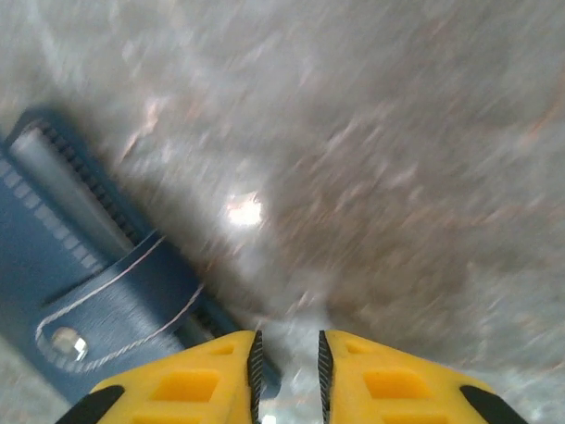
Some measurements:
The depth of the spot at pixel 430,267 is 79 millimetres.
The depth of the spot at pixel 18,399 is 185 millimetres.
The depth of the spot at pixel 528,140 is 62 millimetres.
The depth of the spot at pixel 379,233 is 79 millimetres.
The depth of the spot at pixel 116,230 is 86 millimetres.
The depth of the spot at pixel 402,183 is 72 millimetres.
